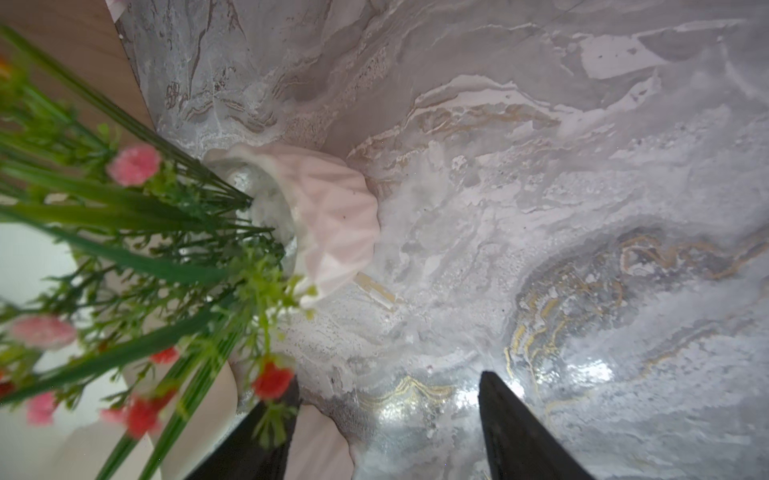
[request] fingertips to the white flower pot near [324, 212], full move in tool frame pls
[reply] left by 3.0 centimetres, up by 3.9 centimetres, forward by 5.8 centimetres
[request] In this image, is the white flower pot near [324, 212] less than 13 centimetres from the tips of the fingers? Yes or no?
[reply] yes
